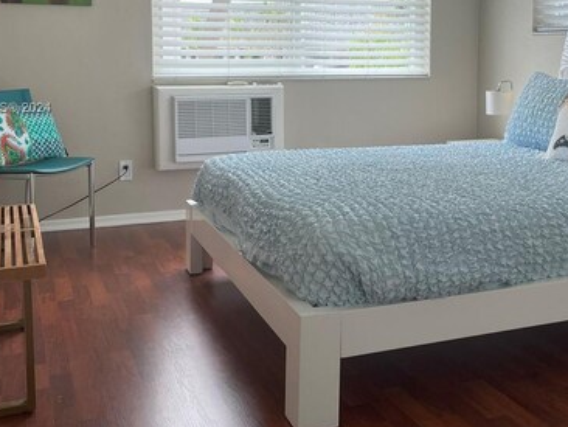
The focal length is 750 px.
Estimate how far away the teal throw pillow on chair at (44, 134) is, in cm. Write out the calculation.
Opposite edges: (38, 108), (49, 159)
Actual size: about 26.9 cm
Size in the image = sqrt((49 - 38)^2 + (159 - 108)^2) = 52 px
Distance from the camera = focal length * actual size / size in the image = 750 * 26.9 / 52 = 388.0 cm
